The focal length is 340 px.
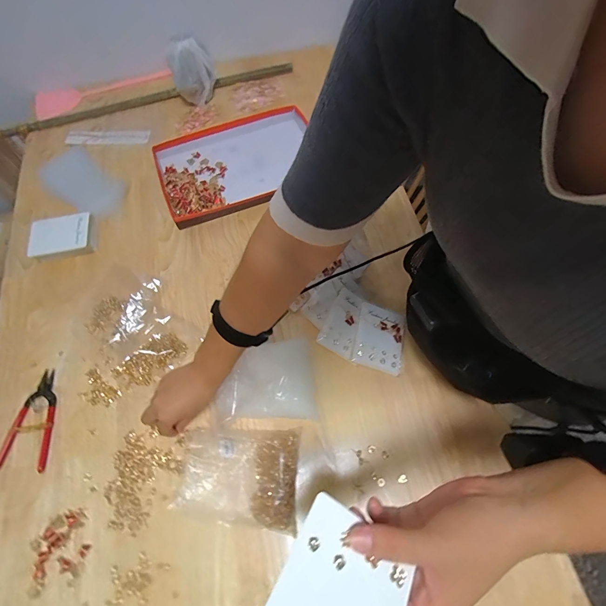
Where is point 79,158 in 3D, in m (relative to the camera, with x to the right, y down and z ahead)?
(-0.489, -0.317, 0.736)

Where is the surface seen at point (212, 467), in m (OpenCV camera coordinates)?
(-0.132, 0.238, 0.486)

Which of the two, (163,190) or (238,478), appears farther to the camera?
(163,190)

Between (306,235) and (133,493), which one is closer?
(306,235)

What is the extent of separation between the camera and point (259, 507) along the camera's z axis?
0.46 m

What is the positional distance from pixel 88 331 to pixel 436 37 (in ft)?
2.05

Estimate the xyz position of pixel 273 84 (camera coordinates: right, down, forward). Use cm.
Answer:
(-7.3, -54.7, 84.1)

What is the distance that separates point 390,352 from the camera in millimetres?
542

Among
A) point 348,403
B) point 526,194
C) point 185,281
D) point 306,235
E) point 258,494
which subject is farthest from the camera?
point 185,281

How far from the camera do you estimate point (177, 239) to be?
661 mm

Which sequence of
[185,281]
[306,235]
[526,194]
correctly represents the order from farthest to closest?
[185,281]
[306,235]
[526,194]

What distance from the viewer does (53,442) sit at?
50.7cm

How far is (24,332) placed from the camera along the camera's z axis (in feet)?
1.91

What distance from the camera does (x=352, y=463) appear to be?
0.49 metres

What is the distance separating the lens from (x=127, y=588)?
435mm

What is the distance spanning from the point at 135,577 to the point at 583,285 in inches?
23.17

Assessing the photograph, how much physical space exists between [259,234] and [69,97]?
0.76 m

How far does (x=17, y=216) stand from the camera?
689 millimetres

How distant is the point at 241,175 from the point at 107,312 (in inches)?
14.73

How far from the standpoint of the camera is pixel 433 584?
0.720ft

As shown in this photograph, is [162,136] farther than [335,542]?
Yes

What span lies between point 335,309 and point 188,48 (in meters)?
0.70

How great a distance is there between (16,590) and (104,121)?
0.88 metres
